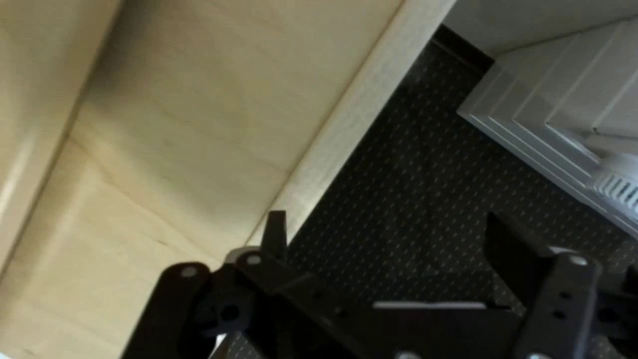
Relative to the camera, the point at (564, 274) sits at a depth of 10.8 centimeters.
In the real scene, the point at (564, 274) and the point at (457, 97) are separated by 80.9 centimeters, point to point.
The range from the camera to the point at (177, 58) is 17.3 centimeters.
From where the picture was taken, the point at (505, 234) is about 14.4 centimeters away.
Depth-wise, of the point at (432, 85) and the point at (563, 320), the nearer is the point at (563, 320).
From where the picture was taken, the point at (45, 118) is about 15.6 centimeters away.
